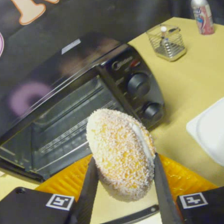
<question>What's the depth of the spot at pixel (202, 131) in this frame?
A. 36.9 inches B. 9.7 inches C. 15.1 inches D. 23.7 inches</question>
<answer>B</answer>
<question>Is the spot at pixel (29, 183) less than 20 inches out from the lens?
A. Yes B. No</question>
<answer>A</answer>
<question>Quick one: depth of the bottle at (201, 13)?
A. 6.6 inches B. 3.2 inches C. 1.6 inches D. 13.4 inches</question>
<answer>D</answer>
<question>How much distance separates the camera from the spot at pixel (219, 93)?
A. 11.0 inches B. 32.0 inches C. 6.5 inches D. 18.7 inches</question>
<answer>A</answer>
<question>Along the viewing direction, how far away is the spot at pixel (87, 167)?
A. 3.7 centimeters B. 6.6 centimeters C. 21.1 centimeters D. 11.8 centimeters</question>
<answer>D</answer>
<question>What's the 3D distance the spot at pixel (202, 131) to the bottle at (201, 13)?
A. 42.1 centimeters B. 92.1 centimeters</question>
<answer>A</answer>
